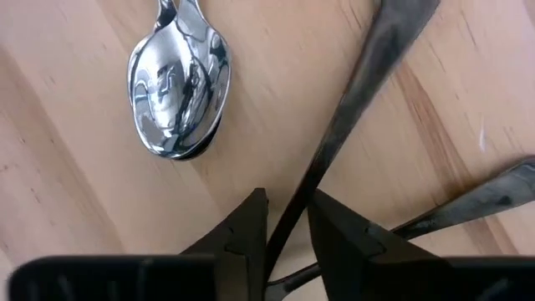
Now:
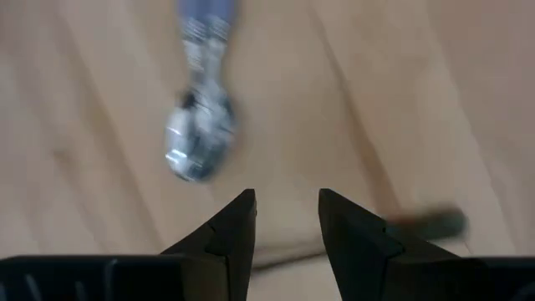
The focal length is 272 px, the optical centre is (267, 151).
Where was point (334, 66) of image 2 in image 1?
out of view
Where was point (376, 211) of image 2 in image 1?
[437, 171]
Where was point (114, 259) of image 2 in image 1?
on the gripper
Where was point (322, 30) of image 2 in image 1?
out of view
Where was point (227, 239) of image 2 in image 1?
on the gripper
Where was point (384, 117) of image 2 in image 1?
[435, 39]
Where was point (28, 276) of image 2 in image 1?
on the gripper
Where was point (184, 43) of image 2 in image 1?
out of view
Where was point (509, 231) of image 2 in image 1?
out of view
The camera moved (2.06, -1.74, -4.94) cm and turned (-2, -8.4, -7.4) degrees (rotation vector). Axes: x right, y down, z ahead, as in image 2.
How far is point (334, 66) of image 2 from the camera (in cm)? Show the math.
Same point in image 1: out of view, so can't triangulate
Depth by eye ≈ 13.6 cm
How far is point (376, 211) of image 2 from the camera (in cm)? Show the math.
Same point in image 1: (437, 171)
Lens distortion: small
Corrected for the turn = (437, 171) rotated by (2, 8.4, 7.4) degrees = (494, 190)
Parallax in x = 494 - 376 = 118 px
Pixels from centre = 494 - 267 = 227 px
Depth = (focal length × move right - pixels from centre × move ahead) / parallax = (272 × 2.06 - 227 × (-4.94)) / 118 = (560.32 - (-1121.38)) / 118 = 1681.7 / 118 = 14.3 cm
